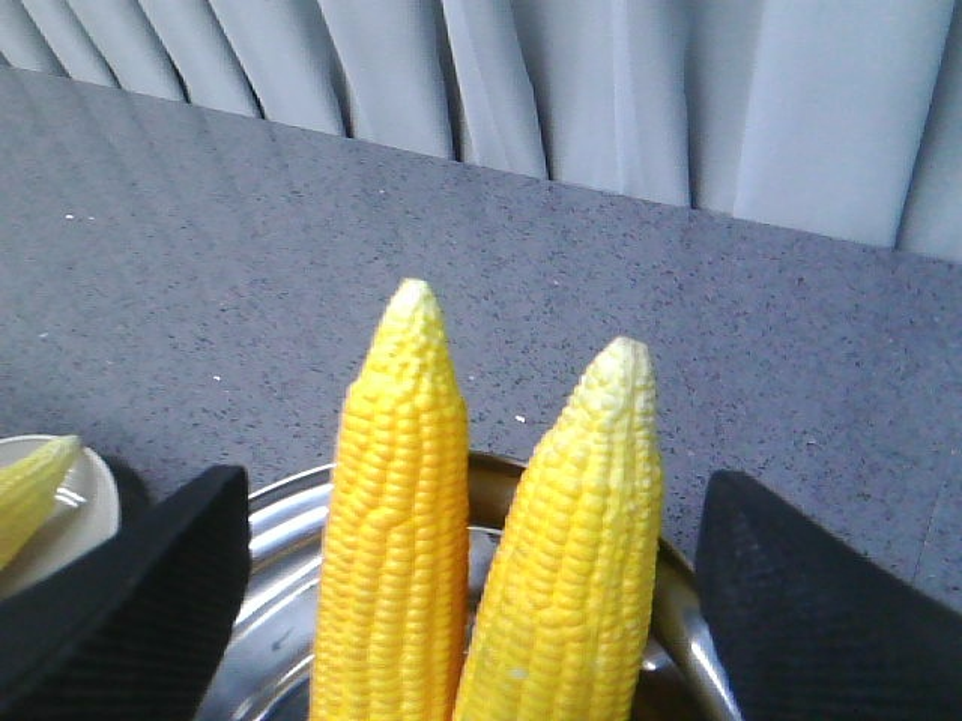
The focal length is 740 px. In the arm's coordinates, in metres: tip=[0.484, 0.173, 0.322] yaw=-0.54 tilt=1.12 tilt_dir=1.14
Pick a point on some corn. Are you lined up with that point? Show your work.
Corn: pixel (565, 601)
Spot straight below the gripper: (552, 715)
Offset right in the picture ≈ 0.008 m
Offset up in the picture ≈ 0.022 m
Picture right, in the arm's axes = (cos(yaw), sin(yaw)) = (cos(-0.54), sin(-0.54)) = (0.858, -0.514)
Picture up, in the arm's axes = (-sin(yaw), cos(yaw)) = (0.514, 0.858)
Move = offset right × picture right + offset up × picture up = 0.008 × (0.858, -0.514) + 0.022 × (0.514, 0.858) = (0.018, 0.015) m
Goal = tip + move = (0.484, 0.173) + (0.018, 0.015) = (0.502, 0.188) m
Distance to move = √(0.018² + 0.015²) = 0.023 m
Lined up (within 0.02 m)? 0.023 ≥ 0.02, so no
